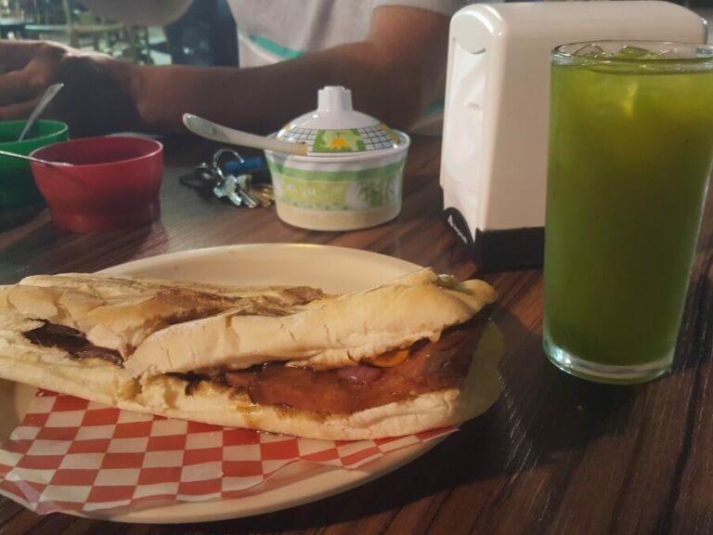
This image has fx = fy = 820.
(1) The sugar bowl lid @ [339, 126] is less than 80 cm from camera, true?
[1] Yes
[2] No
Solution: 1
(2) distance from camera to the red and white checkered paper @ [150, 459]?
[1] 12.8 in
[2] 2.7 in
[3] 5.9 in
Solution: 1
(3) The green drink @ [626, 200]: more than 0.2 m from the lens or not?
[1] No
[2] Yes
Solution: 2
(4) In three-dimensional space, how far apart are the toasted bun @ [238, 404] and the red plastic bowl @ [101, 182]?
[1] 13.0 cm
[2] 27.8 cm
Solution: 2
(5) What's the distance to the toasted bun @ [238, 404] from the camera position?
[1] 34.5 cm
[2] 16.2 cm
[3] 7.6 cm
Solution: 1
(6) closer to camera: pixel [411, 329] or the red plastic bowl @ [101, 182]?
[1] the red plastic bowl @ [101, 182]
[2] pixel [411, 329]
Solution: 2
